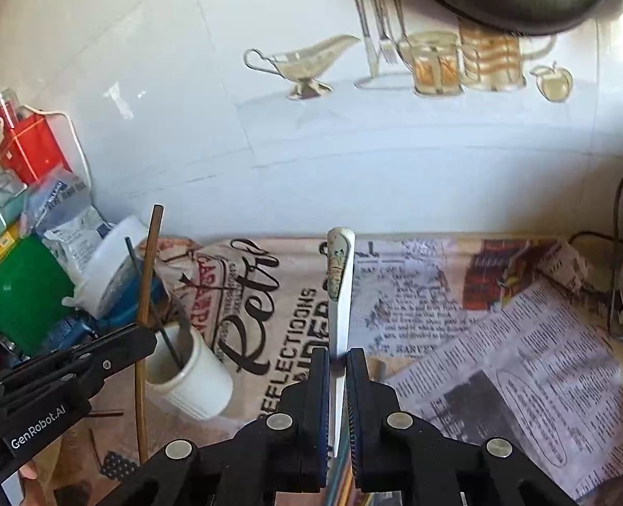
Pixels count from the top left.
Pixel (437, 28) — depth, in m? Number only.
0.249
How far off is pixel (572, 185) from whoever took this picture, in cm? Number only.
30.2
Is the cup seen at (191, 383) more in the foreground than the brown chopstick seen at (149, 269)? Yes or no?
no
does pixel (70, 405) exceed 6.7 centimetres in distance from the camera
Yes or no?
yes
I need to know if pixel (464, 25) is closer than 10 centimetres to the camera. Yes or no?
no
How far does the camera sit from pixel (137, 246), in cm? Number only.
45.7
